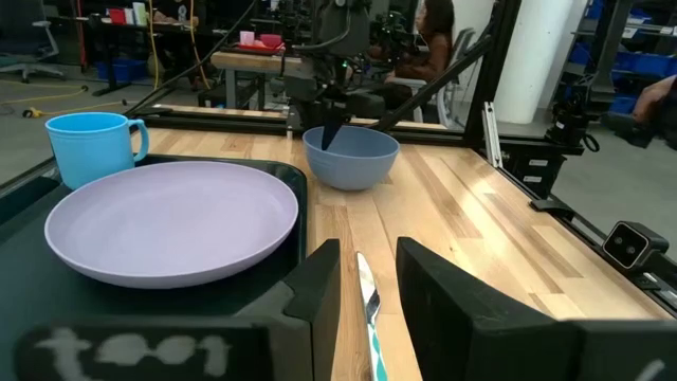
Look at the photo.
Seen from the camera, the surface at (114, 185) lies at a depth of 41 centimetres.
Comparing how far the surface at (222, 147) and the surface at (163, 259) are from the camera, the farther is the surface at (222, 147).
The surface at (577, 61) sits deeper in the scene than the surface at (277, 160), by 320 centimetres.
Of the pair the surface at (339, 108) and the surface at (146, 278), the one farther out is the surface at (339, 108).
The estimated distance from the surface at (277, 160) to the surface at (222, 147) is 12 centimetres.
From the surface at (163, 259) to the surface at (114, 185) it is 14 centimetres.
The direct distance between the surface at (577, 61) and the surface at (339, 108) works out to 447 centimetres.
